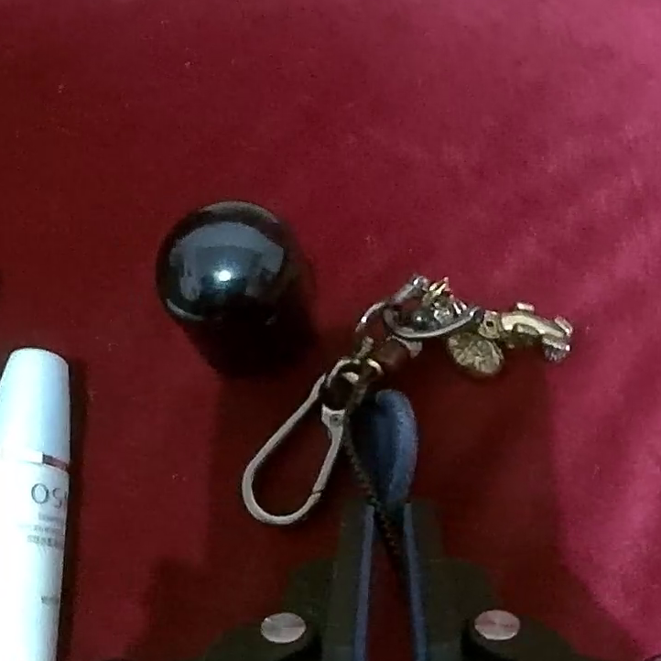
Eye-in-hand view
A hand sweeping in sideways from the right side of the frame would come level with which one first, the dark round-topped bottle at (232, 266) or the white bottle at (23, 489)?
The dark round-topped bottle.
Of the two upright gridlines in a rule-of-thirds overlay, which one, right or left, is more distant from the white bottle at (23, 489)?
Right.
